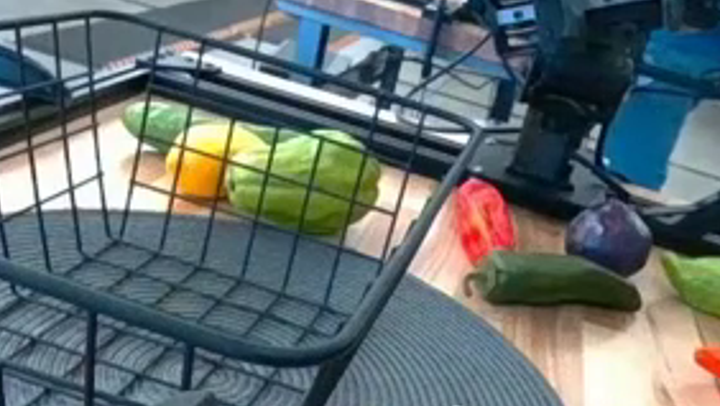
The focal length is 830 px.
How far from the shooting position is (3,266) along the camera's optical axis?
199mm

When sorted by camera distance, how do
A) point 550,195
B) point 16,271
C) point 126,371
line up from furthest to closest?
point 550,195 → point 126,371 → point 16,271

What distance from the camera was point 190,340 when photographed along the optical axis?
0.617 ft

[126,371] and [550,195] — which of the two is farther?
[550,195]

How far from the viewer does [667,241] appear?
0.712 metres

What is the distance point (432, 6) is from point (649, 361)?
1.562 metres

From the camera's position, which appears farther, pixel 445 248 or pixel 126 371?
pixel 445 248

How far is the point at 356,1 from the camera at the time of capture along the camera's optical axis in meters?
1.978

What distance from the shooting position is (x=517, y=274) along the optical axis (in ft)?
1.742

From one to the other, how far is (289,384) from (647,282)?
1.138ft

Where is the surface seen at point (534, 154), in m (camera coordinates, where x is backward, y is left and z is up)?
(-0.728, -0.156, 0.042)

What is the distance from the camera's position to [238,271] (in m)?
0.487

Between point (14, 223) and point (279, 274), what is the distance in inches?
5.78

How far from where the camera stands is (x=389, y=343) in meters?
0.453

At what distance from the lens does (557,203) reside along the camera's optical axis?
71.0cm

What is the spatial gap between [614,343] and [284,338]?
219mm

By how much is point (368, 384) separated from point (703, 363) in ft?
0.744

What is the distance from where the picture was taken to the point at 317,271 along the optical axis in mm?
508

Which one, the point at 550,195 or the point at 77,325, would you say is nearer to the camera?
the point at 77,325

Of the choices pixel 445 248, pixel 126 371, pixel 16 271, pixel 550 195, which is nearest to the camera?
pixel 16 271

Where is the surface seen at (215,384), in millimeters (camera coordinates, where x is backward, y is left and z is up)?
(-383, 65, -84)

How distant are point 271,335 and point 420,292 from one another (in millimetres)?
121

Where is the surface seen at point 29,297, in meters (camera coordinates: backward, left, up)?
(-0.416, 0.157, -0.047)
